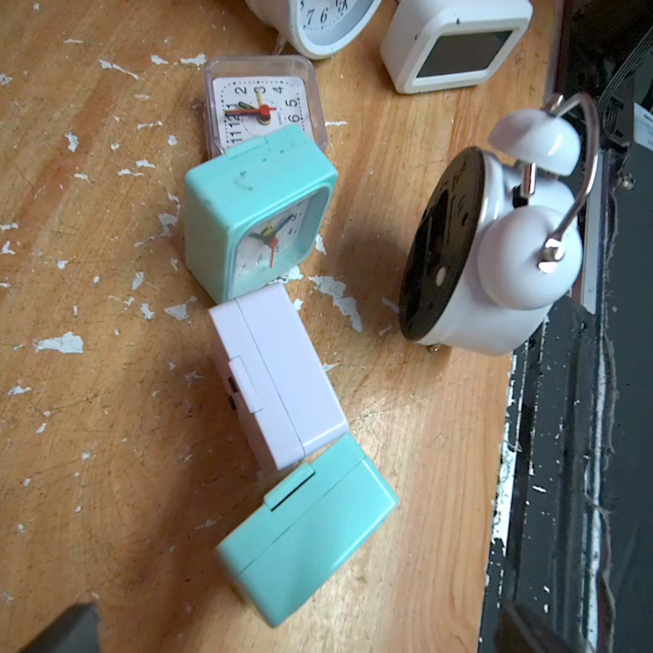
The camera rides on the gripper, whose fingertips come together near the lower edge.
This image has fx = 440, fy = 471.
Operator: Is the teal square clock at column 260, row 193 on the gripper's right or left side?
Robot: Left, that's it.
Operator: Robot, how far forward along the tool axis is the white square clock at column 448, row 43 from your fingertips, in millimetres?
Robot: Estimated 268 millimetres.
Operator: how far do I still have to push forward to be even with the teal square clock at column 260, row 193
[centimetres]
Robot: About 12.4 centimetres.
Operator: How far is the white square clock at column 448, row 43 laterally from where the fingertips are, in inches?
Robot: 3.8 inches to the right to line up with the white square clock at column 448, row 43.
